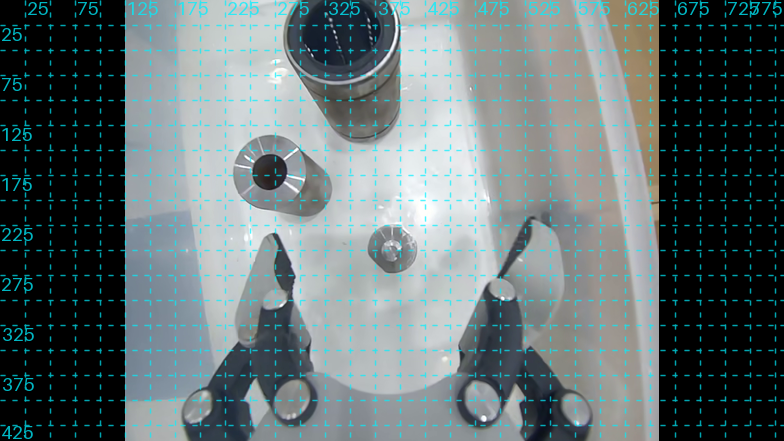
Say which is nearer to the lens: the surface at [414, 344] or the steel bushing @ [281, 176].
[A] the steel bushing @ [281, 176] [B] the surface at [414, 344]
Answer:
[A] the steel bushing @ [281, 176]
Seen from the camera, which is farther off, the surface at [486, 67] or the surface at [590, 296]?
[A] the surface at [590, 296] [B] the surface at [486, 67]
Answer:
[B] the surface at [486, 67]
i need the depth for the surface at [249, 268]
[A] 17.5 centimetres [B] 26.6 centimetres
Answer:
[A] 17.5 centimetres
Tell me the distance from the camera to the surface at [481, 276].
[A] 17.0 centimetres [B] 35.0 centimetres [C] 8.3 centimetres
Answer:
[A] 17.0 centimetres
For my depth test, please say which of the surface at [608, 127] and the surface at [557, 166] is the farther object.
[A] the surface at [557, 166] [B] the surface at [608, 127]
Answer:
[A] the surface at [557, 166]
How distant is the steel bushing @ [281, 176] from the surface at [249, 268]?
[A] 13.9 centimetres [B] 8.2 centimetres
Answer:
[B] 8.2 centimetres
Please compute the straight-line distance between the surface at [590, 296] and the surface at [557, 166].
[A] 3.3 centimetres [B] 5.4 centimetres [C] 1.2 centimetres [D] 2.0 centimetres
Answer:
[B] 5.4 centimetres
